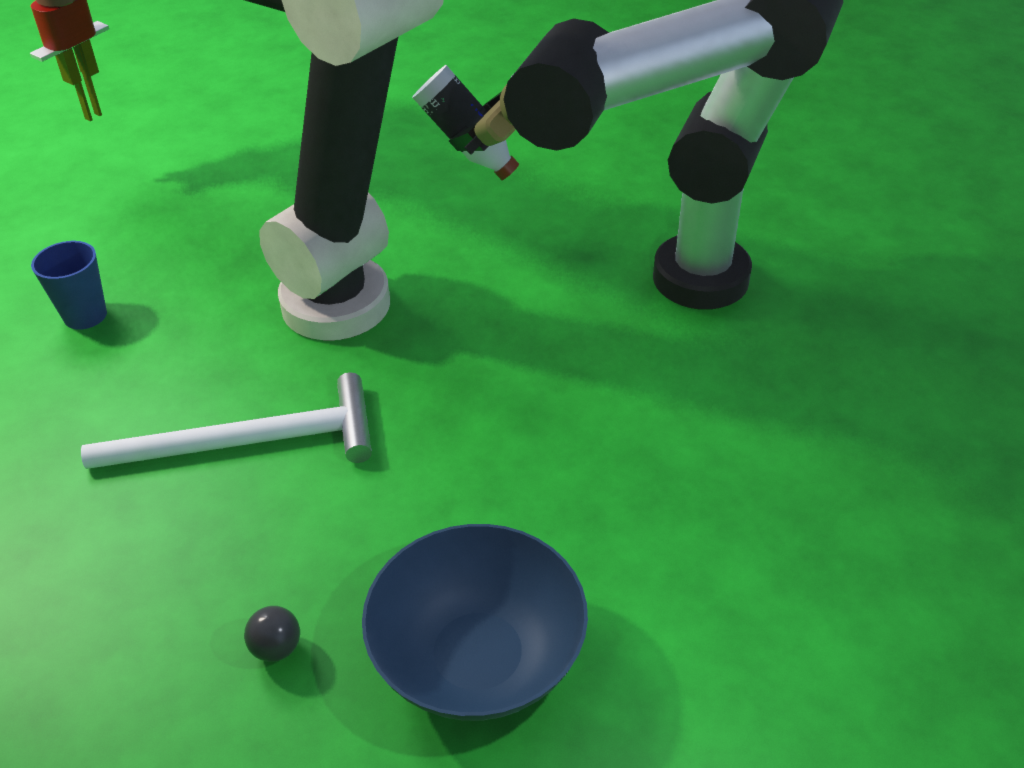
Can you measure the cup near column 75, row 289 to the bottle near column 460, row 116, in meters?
0.49 meters
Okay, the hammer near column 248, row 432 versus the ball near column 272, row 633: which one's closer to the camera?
the ball
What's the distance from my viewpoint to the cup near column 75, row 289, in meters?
1.22 meters
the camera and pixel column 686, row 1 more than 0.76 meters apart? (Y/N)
Y
